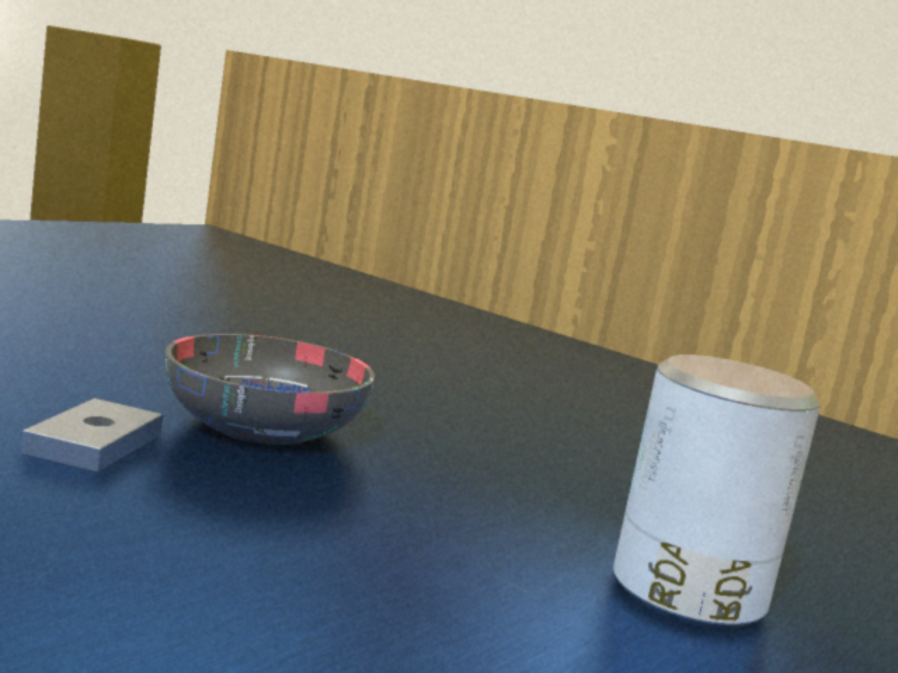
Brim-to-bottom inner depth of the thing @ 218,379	3.6 cm
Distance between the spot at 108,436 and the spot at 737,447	31.3 cm
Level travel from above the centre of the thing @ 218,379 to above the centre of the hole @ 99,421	10.6 cm
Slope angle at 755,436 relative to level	90 deg
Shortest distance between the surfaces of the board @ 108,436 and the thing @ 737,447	25.9 cm
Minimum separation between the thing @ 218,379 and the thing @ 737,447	17.4 cm
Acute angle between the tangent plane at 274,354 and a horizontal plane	79 deg
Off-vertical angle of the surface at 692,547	0 deg
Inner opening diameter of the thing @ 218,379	11.8 cm
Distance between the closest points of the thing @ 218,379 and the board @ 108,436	1.3 cm
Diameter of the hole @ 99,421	1.6 cm
